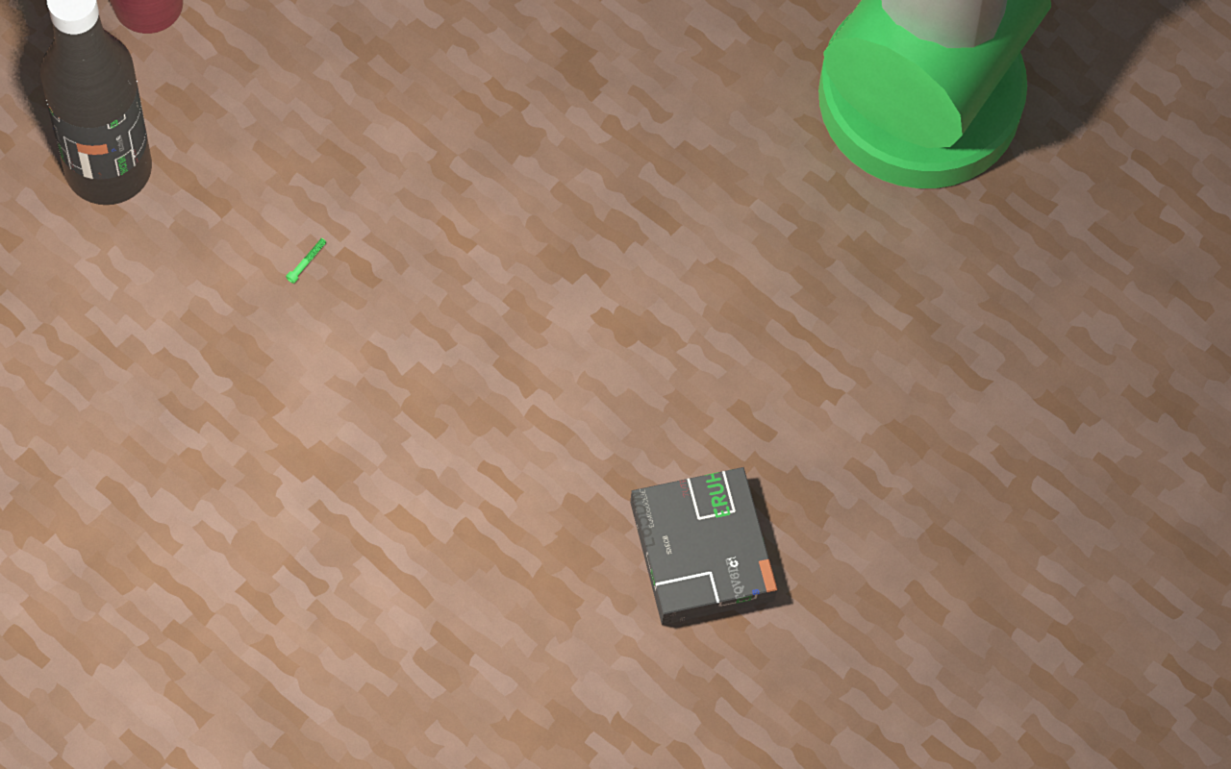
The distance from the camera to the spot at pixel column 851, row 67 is 2.26 m.
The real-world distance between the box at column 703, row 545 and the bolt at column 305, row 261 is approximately 0.34 m.
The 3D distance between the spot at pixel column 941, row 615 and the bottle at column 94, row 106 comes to 0.64 m.
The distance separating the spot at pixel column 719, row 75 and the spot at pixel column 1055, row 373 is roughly 0.32 m.
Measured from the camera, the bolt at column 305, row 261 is 2.30 m away.
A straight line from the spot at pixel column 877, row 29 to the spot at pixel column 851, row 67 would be 0.05 m long.
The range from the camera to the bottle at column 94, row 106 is 2.18 m.
